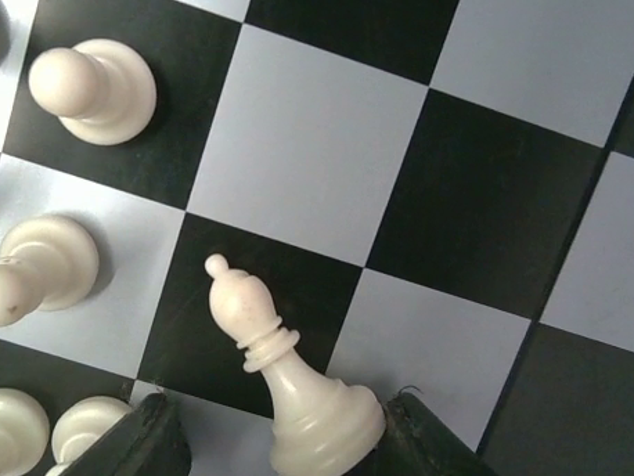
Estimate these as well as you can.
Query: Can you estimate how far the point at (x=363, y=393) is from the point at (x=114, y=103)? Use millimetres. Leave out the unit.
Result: 59
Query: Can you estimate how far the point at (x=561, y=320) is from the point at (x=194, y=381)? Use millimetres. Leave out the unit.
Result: 66
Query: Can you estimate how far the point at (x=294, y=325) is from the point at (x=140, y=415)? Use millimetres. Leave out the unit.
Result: 30
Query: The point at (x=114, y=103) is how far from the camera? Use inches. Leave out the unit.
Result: 3.0
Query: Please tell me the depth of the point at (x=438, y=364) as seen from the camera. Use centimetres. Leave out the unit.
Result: 9.9
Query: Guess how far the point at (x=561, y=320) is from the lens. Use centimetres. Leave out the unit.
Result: 9.9
